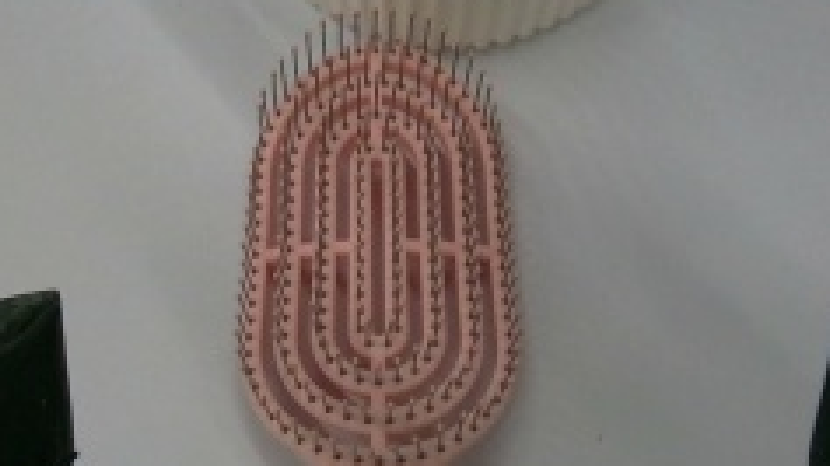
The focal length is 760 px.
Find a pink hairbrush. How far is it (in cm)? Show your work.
Position in the image: (376, 285)
Edges: (239, 348), (516, 348)
Apparent size = 516 - 239 = 277 px
Physical size ~ 7.0 cm
Depth = focal length * physical size / apparent size = 760 * 7.0 / 277 = 19.2 cm
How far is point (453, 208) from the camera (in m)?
0.206
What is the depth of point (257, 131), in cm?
23.2
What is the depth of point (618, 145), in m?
0.226
